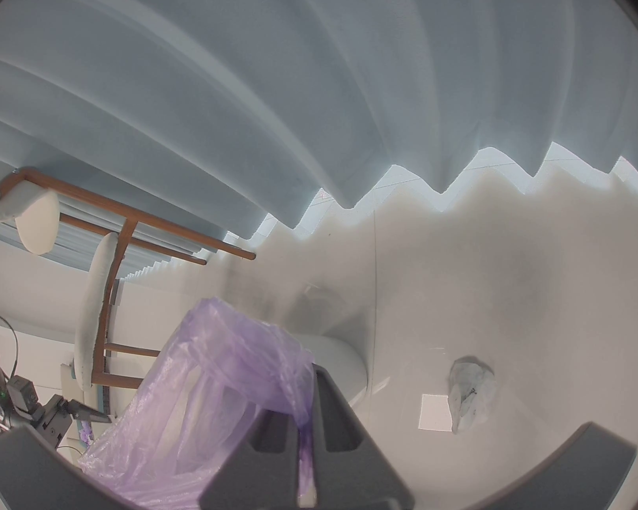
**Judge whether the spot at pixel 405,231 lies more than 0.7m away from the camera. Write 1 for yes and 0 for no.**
0

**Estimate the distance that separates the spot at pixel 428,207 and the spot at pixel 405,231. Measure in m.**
0.076m

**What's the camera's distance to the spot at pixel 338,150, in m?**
0.350m

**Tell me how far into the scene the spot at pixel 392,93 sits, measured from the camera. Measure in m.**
0.250m

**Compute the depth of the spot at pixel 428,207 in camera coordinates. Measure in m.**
0.427m

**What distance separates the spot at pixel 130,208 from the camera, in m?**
0.357m

